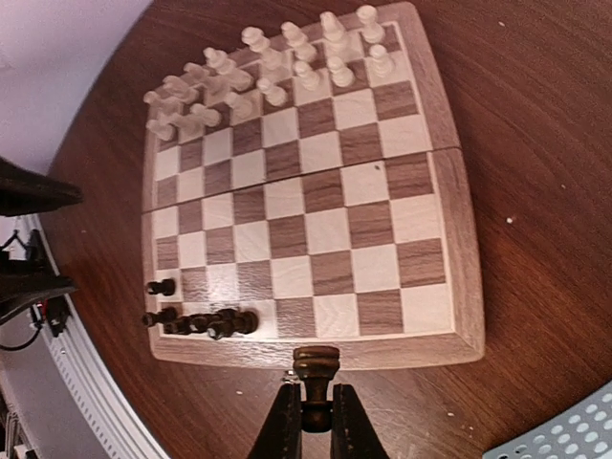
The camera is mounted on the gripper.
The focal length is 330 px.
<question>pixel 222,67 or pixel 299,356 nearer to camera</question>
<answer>pixel 299,356</answer>
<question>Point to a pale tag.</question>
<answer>no pale tag in view</answer>
